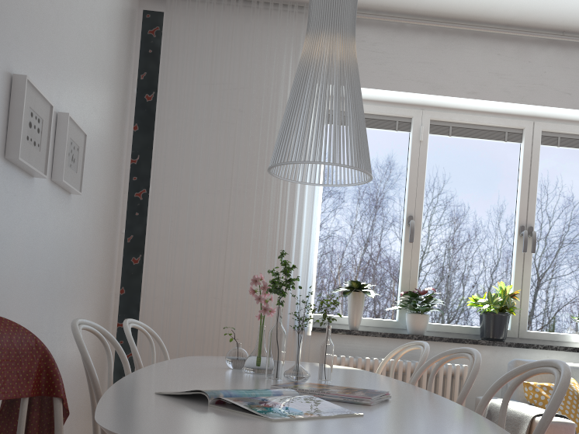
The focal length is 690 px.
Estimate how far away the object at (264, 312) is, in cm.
239.8
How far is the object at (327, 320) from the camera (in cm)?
231.2
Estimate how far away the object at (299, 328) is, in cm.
217.2
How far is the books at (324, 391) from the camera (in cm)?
181.6
